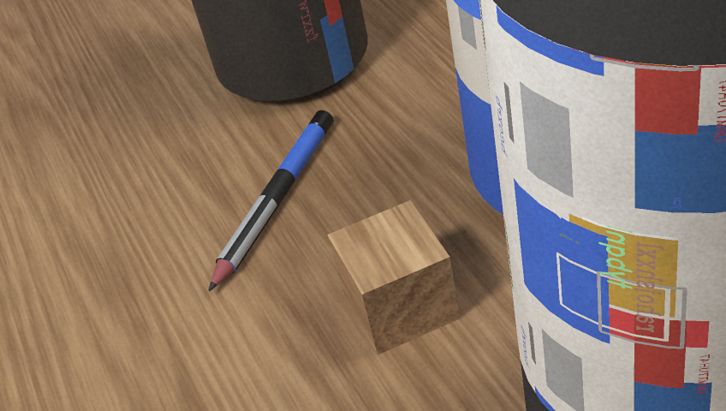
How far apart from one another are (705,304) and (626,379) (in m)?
0.03

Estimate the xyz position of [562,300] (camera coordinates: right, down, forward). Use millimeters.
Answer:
(40, 19, 217)

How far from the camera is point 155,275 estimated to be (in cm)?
36.5

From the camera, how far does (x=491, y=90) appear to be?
0.672ft

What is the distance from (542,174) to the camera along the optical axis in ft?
0.64

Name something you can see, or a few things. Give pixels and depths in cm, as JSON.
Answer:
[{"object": "pen", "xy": [270, 198], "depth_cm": 37.3}]

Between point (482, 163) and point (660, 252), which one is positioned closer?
point (660, 252)

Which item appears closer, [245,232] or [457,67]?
[457,67]

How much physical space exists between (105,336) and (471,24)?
154 millimetres

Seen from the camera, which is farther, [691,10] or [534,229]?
[534,229]

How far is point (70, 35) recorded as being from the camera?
48.5cm

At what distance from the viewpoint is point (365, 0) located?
465mm

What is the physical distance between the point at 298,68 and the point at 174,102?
0.06 metres

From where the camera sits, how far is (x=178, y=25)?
18.73 inches

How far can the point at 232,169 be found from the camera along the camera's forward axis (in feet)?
1.31

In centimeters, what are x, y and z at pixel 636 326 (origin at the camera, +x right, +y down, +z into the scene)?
(5.3, 2.3, 20.7)

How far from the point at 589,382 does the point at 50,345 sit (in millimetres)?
193

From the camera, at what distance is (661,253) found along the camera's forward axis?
191mm
